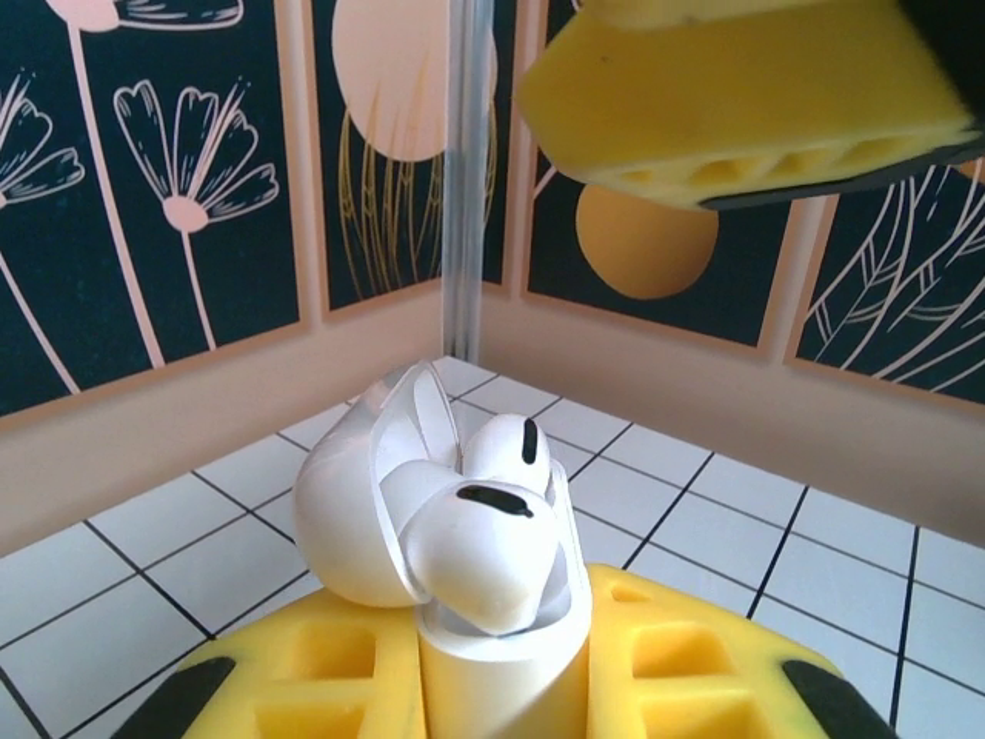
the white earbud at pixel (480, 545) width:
16 mm
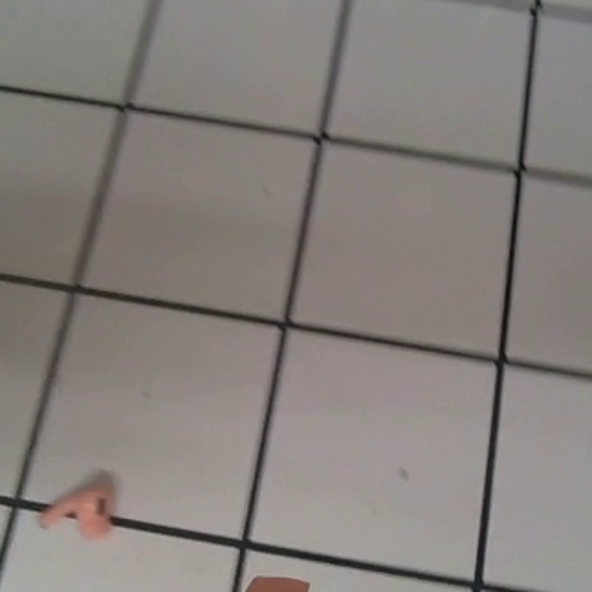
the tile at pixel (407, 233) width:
95 mm
